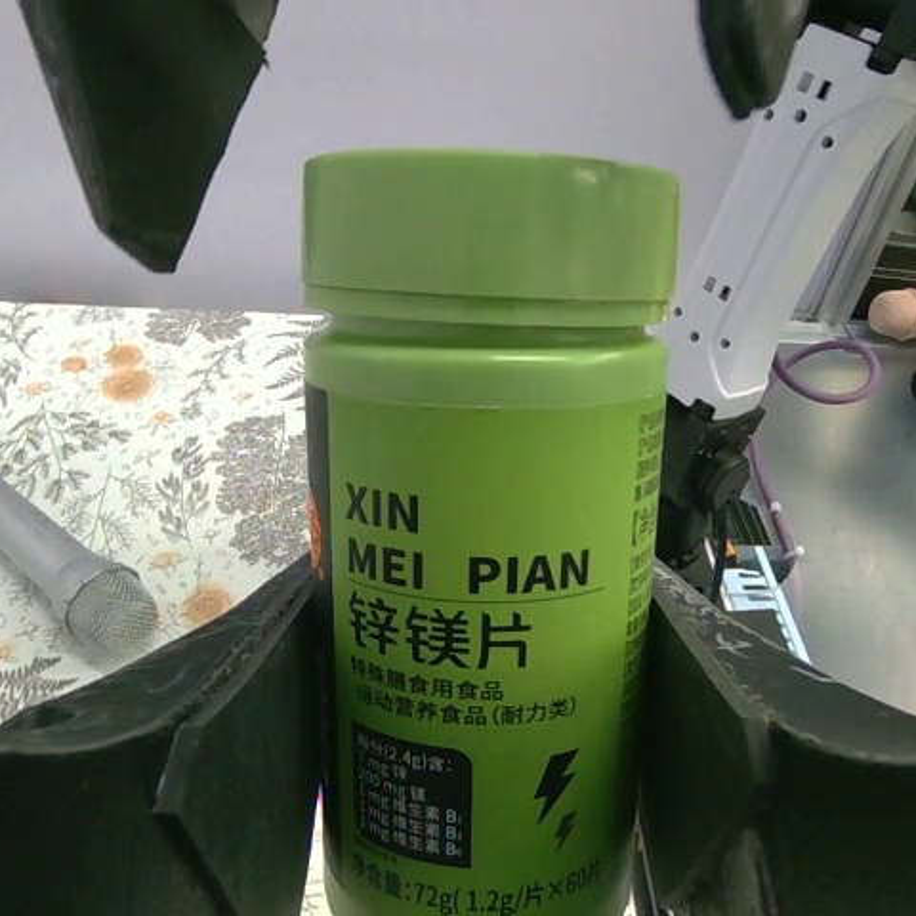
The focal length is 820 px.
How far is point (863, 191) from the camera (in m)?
0.763
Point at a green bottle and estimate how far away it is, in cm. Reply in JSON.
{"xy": [485, 256], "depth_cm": 8.7}
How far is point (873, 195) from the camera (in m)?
0.759
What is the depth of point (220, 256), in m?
0.755
